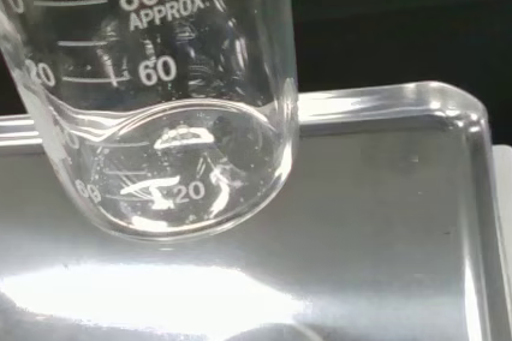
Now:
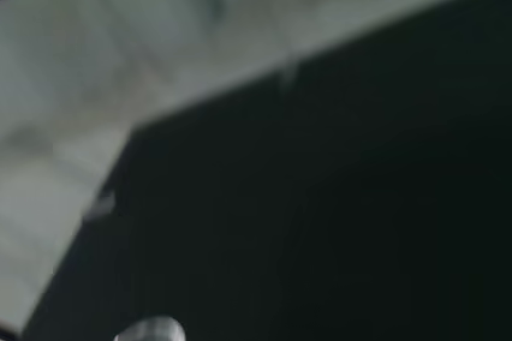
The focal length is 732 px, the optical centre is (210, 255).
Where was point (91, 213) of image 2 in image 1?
out of view
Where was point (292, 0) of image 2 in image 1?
out of view
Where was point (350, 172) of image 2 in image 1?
out of view
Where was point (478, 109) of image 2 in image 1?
out of view
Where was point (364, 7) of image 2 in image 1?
out of view
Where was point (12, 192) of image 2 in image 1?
out of view
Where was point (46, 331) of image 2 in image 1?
out of view
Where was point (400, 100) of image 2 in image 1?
out of view
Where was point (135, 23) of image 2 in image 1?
out of view
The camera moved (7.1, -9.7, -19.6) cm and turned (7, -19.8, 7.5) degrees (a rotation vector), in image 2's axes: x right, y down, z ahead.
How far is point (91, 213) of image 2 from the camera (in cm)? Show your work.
In image 1: out of view, so can't triangulate
Estimated depth ≈ 85.7 cm
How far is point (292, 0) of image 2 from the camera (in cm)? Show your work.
In image 1: out of view, so can't triangulate
Estimated depth ≈ 99.0 cm
